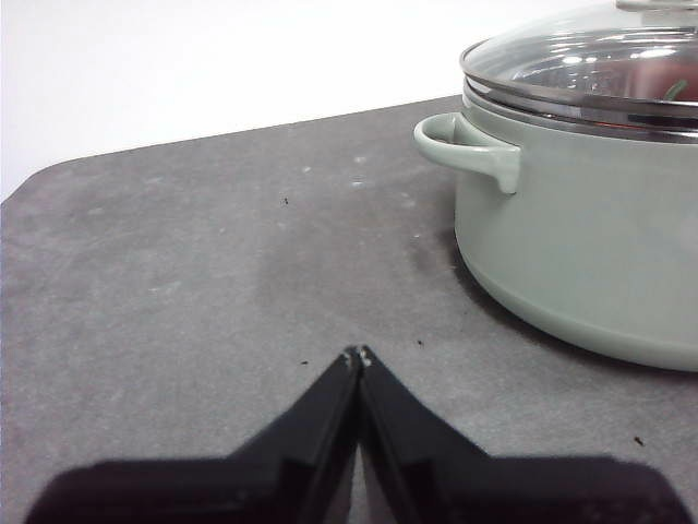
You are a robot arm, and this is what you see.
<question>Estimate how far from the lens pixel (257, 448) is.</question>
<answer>around 82 millimeters</answer>
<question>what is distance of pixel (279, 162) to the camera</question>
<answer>around 623 millimeters</answer>
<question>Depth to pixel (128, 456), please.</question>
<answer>around 263 millimeters</answer>
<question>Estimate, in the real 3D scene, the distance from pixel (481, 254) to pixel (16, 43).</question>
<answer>around 710 millimeters</answer>
